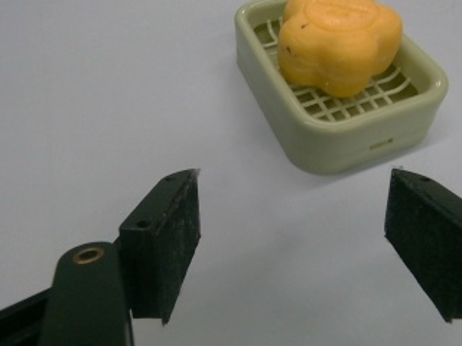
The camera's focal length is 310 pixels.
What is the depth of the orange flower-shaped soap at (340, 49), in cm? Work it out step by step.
Physical size ≈ 6.1 cm
Endpoints: (277, 49), (397, 49)
Size in pixels = 397 − 277 = 120 px
Depth = focal length × physical size / size in pixels = 310 × 6.1 / 120 = 15.8 cm
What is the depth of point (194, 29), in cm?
24.3
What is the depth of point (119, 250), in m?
0.069
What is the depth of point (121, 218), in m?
0.155
